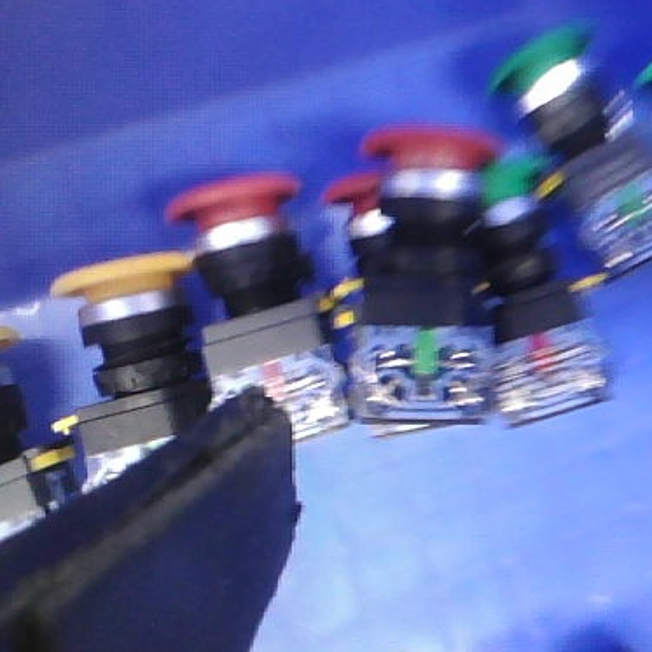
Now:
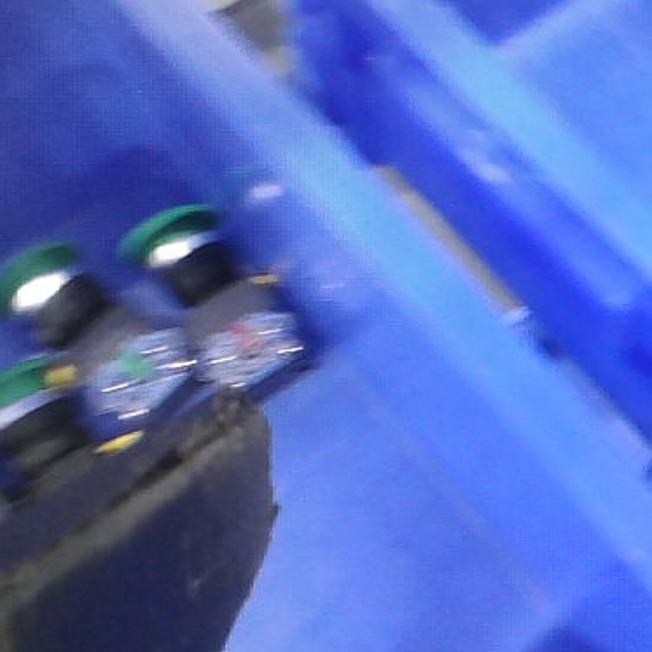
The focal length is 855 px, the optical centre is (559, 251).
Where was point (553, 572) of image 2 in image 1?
out of view
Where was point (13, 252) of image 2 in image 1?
[501, 18]
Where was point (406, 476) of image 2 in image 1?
out of view
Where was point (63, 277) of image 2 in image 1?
[579, 71]
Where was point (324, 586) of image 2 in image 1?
out of view
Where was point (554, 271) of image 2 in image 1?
out of view
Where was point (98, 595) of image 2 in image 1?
on the gripper
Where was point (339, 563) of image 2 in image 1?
out of view
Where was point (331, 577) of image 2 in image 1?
out of view
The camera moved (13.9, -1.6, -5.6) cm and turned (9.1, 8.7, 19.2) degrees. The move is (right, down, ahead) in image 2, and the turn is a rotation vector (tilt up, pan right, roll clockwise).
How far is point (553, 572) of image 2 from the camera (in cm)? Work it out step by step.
In image 1: out of view, so can't triangulate
Depth by eye ~ 27.4 cm
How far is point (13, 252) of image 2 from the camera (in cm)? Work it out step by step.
In image 1: (501, 18)
Lens distortion: small
Without the rotation = (501, 18) rotated by (-9.1, -8.7, -19.2) degrees = (322, 206)
Disparity in x = 322 - 13 = 309 px
Pixels from centre = 322 - 559 = -237 px
Depth = (focal length * move right - pixels from centre * move ahead) / disparity = (855 * 13.9 - (-237) * (-5.6)) / 309 = (11884.5 - 1327.2) / 309 = 10557.3 / 309 = 34.2 cm
